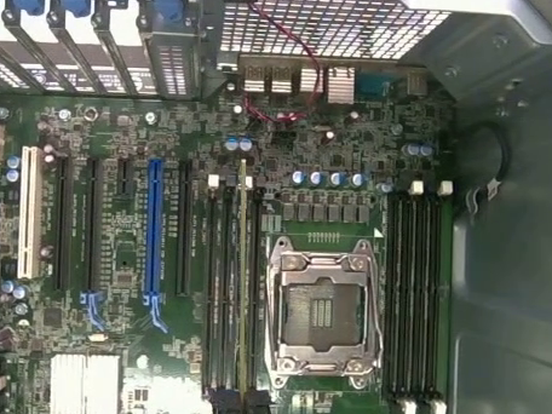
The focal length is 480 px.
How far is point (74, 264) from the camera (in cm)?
32.4
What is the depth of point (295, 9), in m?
0.234
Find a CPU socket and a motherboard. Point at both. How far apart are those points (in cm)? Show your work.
CPU socket: pixel (322, 332), depth ≈ 32.7 cm
Motherboard: pixel (188, 249), depth ≈ 32.5 cm
Gap across the image ≈ 10.8 cm
Depth gap = 32.7 - 32.5 = 0.2 cm
Straight-line distance = √(gap across the image² + depth gap²) = √(10.8² + 0.2²) = 10.8 cm
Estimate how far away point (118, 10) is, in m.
0.219
